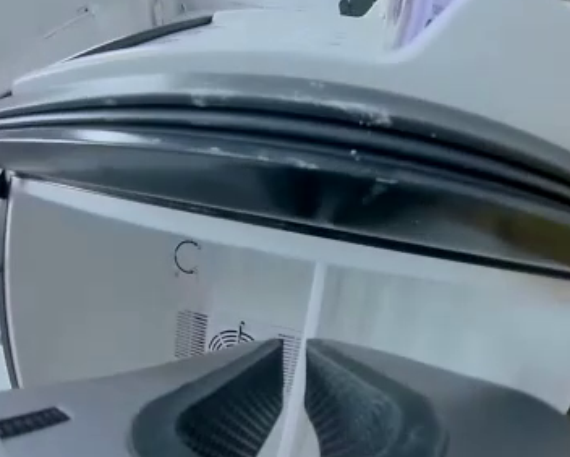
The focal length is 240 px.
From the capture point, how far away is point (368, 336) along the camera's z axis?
29.6 centimetres

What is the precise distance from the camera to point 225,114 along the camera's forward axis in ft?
0.197

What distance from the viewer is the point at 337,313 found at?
302 millimetres

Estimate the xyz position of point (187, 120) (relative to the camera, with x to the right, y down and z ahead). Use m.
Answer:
(-0.027, -0.029, 0.062)

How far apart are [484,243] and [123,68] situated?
14.6 centimetres

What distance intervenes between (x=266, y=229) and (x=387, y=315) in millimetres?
263

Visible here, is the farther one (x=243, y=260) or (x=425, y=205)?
(x=243, y=260)

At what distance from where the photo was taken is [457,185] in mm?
55

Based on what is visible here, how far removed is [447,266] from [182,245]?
0.313 metres

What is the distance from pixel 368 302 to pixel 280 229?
24.6 cm

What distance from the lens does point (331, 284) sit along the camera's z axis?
30.3 centimetres

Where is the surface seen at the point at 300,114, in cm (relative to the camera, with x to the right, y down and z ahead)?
(0.4, -2.8, 5.7)

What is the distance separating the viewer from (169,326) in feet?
1.085

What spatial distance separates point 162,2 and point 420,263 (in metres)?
3.116

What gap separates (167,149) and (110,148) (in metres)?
0.024

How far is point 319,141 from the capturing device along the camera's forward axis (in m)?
0.058

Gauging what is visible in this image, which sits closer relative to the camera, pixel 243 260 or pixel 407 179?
pixel 407 179

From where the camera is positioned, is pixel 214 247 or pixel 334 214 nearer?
pixel 334 214

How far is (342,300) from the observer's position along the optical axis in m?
0.301

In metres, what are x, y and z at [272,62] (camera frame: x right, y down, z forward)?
(-0.004, -0.052, 0.067)

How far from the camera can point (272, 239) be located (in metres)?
0.103
